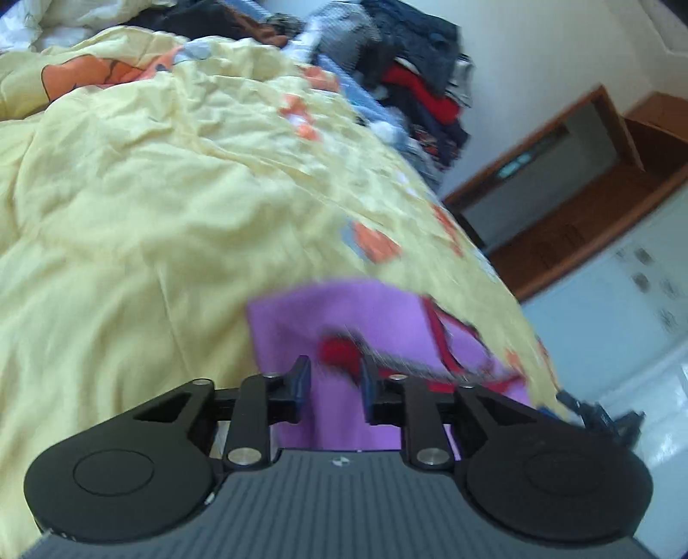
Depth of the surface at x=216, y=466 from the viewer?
5.8 centimeters

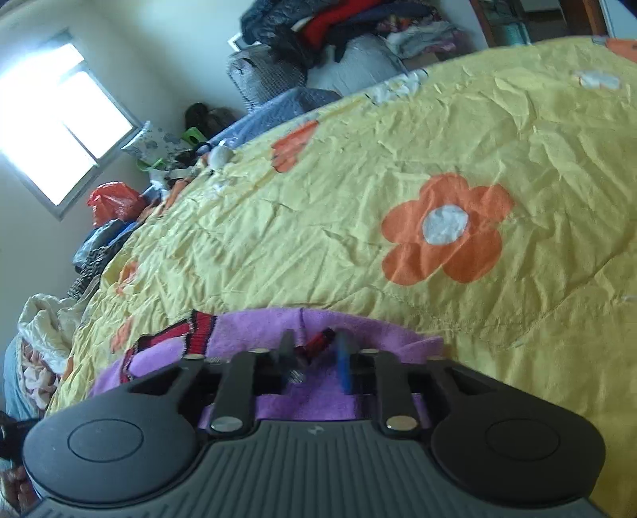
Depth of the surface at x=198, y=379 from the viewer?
7.5 centimeters

